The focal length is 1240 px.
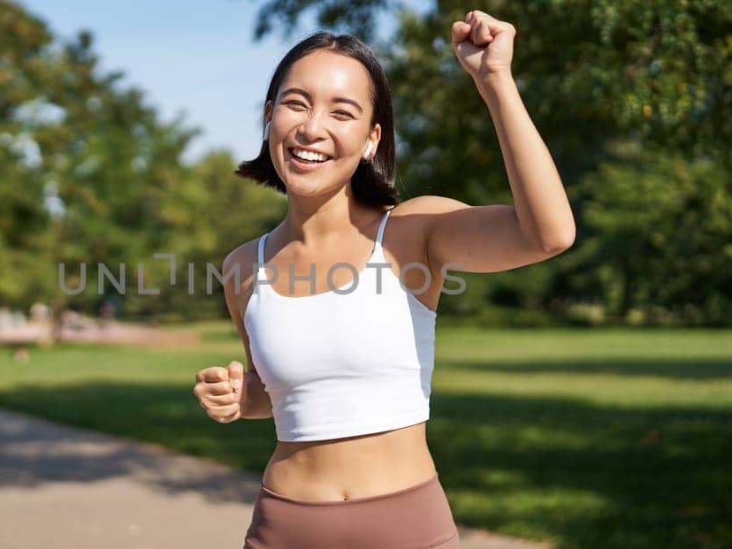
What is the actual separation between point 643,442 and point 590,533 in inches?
234

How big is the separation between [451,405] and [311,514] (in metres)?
17.6

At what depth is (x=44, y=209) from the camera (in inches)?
1699

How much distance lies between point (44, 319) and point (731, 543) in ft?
162

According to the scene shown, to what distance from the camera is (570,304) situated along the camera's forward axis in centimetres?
7260

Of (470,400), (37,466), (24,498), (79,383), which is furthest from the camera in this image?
(79,383)

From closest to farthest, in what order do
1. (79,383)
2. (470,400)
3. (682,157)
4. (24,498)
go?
(682,157) < (24,498) < (470,400) < (79,383)

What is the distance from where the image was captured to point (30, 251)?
145 ft

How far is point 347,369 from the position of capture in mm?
2203

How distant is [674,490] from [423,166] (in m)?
3.52

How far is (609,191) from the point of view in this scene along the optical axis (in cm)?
5445

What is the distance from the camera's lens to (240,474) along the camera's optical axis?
1172 centimetres

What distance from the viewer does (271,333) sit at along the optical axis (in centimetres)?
226

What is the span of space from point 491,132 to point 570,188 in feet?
144

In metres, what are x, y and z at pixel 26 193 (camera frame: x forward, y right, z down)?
(40.79, -11.41, -2.74)

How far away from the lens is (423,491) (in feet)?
7.57

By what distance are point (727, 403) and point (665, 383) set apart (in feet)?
14.9

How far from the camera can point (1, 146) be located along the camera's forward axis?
3739 cm

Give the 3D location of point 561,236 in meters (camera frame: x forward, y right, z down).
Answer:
(1.95, 0.30, -0.06)

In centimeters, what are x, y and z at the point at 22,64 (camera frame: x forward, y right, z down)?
(4035, -1141, -698)

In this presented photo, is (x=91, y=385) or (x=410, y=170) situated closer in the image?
(x=410, y=170)

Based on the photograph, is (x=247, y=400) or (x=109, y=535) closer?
(x=247, y=400)

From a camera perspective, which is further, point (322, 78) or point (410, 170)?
point (410, 170)
